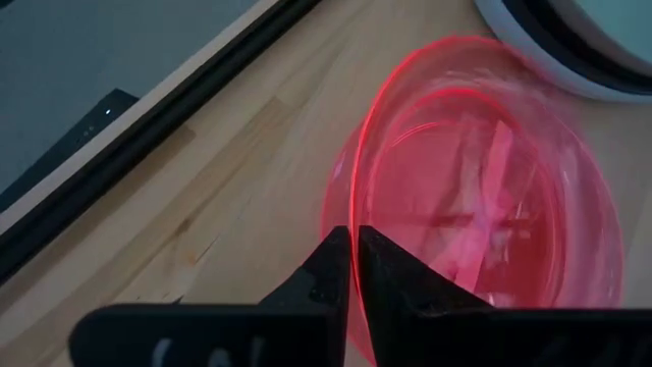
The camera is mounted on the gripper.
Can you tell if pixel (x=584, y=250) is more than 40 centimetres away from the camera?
Nope
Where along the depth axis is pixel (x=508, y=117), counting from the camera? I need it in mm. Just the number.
172
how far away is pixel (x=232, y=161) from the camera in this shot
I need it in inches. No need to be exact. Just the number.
12
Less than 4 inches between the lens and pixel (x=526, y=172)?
Nope
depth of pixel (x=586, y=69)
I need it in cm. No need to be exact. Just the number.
17
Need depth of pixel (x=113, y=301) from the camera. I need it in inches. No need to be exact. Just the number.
10
